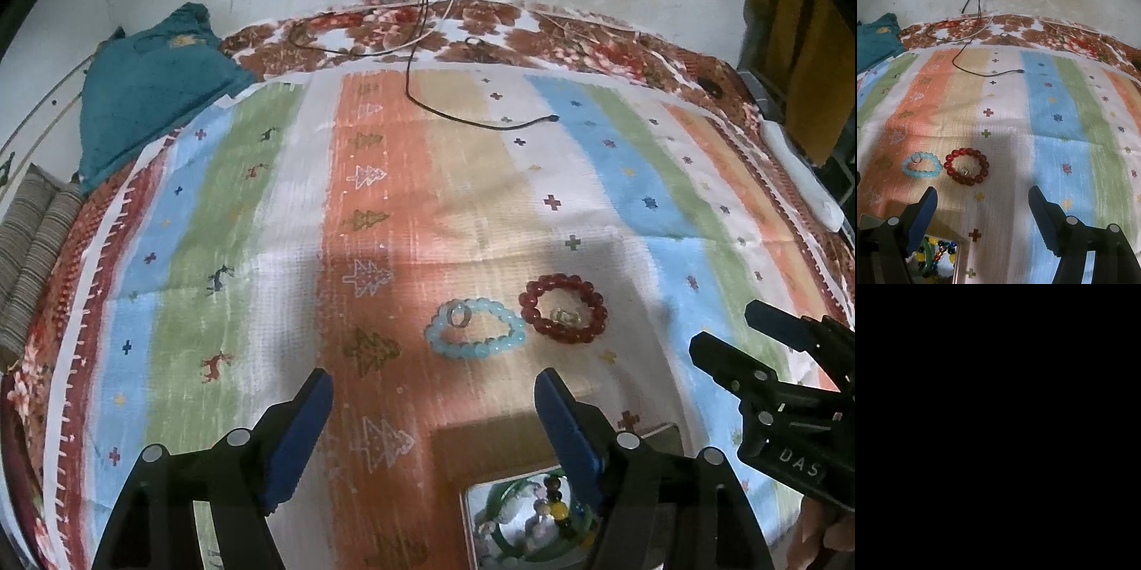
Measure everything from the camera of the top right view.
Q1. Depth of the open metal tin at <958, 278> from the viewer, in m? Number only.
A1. 0.138

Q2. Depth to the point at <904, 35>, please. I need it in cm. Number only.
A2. 60.9

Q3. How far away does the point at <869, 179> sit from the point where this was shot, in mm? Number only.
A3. 213

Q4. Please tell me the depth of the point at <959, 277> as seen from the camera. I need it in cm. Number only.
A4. 14.1

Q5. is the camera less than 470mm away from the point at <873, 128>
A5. yes

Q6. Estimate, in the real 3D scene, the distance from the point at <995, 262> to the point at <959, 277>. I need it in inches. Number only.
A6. 2.1

